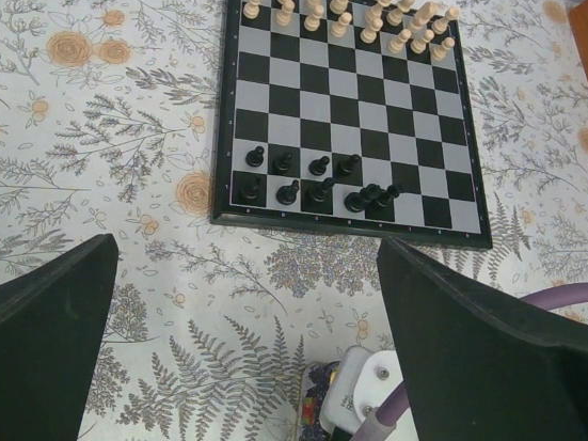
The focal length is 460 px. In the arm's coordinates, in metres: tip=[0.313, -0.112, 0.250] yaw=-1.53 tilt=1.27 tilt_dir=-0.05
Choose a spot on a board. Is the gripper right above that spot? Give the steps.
Board: pixel (324, 96)
Where the gripper would land: (175, 322)
Error right in the image ≈ 0.132 m
Error up in the image ≈ 0.221 m
Image right, in the arm's axes = (cos(yaw), sin(yaw)) = (cos(-1.53), sin(-1.53)) = (0.041, -0.999)
Image up, in the arm's axes = (-sin(yaw), cos(yaw)) = (0.999, 0.041)
Move = error right × image right + error up × image up = 0.132 × (0.041, -0.999) + 0.221 × (0.999, 0.041) = (0.226, -0.123) m
Target = tip + move = (0.313, -0.112) + (0.226, -0.123) = (0.539, -0.235) m
Length of the move = √(0.226² + (-0.123)²) = 0.257 m
Lined up (within 0.02 m)? 0.257 ≥ 0.02, so no
